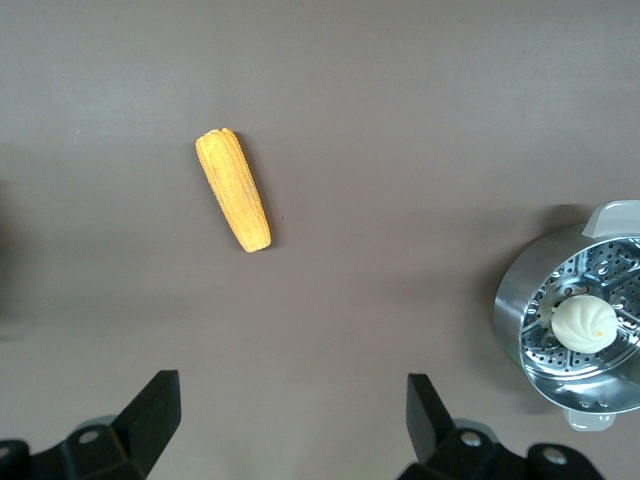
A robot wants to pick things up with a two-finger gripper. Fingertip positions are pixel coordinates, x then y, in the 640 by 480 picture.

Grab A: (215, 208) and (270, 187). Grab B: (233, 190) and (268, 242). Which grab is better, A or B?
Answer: A

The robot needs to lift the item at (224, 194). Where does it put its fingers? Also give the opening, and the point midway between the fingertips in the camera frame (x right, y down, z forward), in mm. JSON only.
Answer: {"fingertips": [[214, 200], [264, 181]], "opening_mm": 70, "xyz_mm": [-105, -64, 490]}

